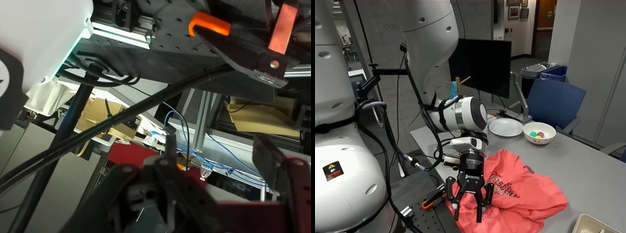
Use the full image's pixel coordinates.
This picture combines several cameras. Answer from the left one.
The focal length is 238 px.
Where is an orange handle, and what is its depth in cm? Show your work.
Pixel: (210, 24)
Opposite edges: (189, 24), (229, 23)
Size in pixels = sqrt((229 - 189)**2 + (24 - 23)**2) = 40 px
True size ~ 3.7 cm
Distance = focal length * true size / size in pixels = 238 * 3.7 / 40 = 22.0 cm
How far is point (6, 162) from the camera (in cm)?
307.0
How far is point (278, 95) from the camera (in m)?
1.559
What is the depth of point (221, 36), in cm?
22.1
